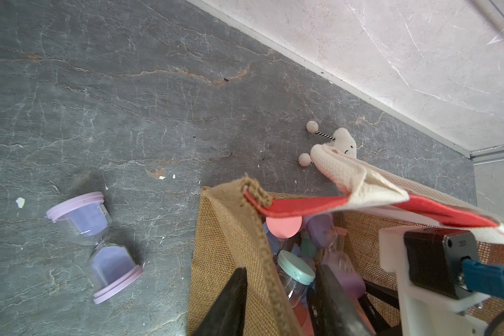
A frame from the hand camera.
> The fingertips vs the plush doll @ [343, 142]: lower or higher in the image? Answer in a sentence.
In the image, the fingertips appear lower than the plush doll @ [343, 142].
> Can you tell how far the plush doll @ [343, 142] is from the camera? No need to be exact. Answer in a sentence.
The depth is 357 millimetres.
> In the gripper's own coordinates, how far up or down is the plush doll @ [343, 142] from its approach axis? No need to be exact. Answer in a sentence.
Move the gripper 34 millimetres down.
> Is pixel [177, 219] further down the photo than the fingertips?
No.
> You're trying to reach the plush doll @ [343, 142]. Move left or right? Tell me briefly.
The plush doll @ [343, 142]? right.
